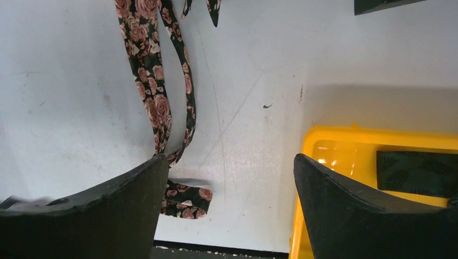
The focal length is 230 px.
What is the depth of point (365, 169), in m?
0.312
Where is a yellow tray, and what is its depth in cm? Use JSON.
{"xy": [341, 147], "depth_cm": 30.8}
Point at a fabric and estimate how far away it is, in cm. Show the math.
Pixel: (417, 172)
Edge pixels: (416, 194), (418, 152)
Size in pixels = √((418 − 416)² + (194 − 152)²) = 42 px
Physical size ≈ 5.0 cm
Depth = focal length × physical size ÷ size in pixels = 230 × 5.0 ÷ 42 = 27.4 cm
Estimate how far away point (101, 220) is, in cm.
7.4
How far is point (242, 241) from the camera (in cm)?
39.4
